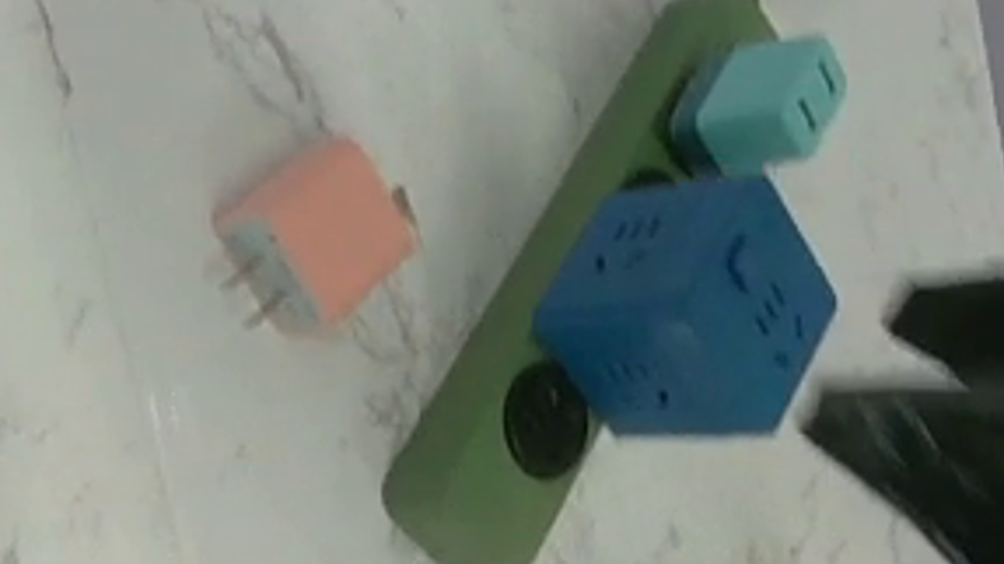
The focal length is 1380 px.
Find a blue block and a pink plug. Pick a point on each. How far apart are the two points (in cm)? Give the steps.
Blue block: at (687, 313), depth: about 38.4 cm
Pink plug: at (323, 232), depth: about 38.8 cm
Gap in the image plane: about 10.4 cm
Depth gap = 38.8 - 38.4 = 0.4 cm
Distance = sqrt(gap in the image plane^2 + depth gap^2) = sqrt(10.4^2 + 0.4^2) = 10.4 cm
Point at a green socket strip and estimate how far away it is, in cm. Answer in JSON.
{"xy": [484, 471], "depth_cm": 41.9}
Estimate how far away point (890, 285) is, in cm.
61.5
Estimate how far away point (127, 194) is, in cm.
38.1
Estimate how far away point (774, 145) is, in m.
0.448
